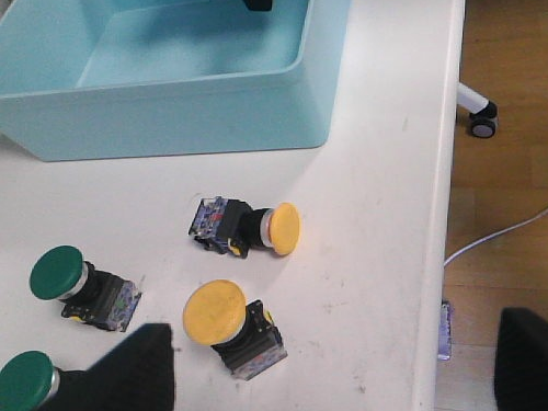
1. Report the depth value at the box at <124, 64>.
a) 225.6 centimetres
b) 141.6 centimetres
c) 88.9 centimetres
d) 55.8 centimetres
d
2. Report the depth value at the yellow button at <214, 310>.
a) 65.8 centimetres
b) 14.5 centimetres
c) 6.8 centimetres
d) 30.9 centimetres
d
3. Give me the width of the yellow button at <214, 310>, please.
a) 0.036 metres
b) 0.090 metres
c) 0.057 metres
a
